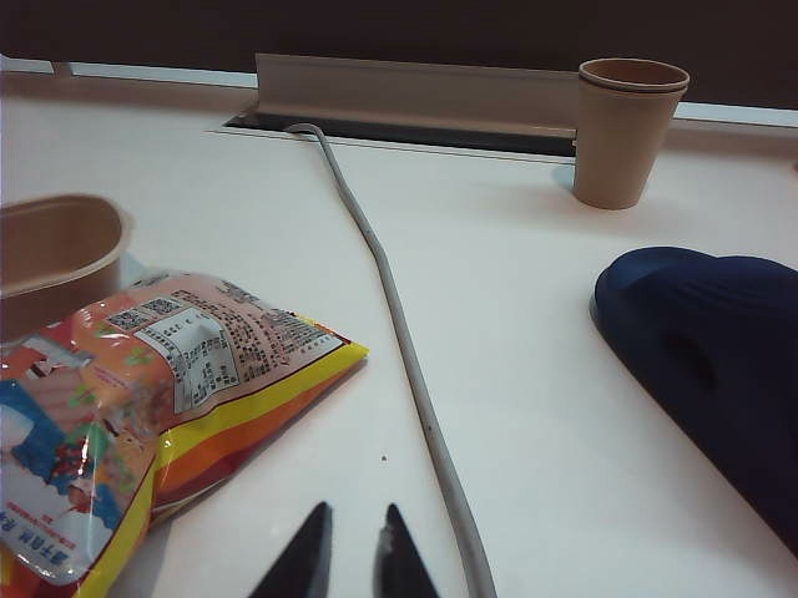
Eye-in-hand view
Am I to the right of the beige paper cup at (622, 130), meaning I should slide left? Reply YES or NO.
NO
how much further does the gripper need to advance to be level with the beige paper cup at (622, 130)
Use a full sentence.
Along the gripper's pointing direction, the beige paper cup at (622, 130) lies ahead of the fingertips by 35.6 centimetres.
